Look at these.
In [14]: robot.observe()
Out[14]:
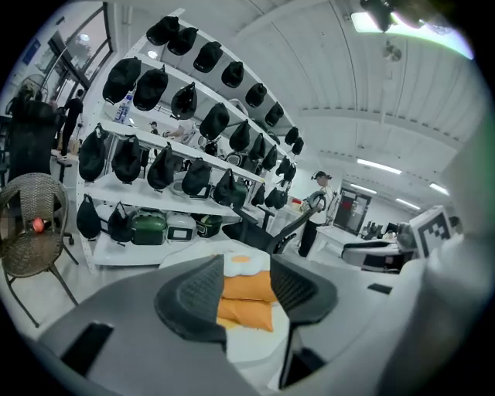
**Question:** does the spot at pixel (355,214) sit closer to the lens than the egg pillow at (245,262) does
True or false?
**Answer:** false

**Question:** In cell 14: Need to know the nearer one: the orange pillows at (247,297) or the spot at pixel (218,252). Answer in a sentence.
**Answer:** The orange pillows at (247,297) are the nearer one.

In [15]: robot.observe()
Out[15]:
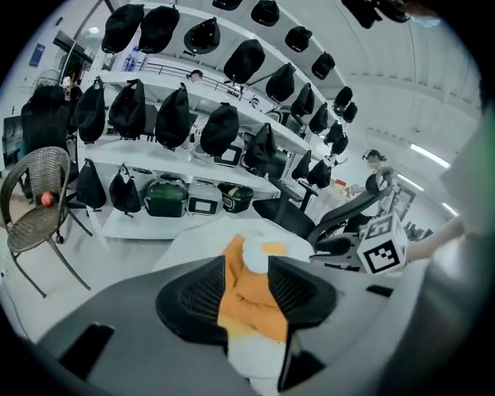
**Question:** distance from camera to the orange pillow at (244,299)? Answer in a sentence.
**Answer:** Its depth is about 0.389 metres.

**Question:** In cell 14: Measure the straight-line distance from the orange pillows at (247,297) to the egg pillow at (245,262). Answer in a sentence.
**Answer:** That's roughly 0.196 metres.

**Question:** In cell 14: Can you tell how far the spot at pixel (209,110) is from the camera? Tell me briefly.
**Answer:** 0.810 metres, roughly.

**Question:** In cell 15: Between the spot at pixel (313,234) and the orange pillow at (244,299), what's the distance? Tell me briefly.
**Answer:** Around 0.502 metres.

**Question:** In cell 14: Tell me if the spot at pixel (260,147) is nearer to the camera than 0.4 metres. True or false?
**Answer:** false

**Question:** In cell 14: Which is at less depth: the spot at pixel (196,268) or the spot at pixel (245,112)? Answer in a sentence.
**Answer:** It's the spot at pixel (196,268).

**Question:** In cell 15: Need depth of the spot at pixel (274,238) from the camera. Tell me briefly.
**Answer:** 0.668 metres or so.

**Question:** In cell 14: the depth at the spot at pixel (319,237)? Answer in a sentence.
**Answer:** It's about 0.819 metres away.

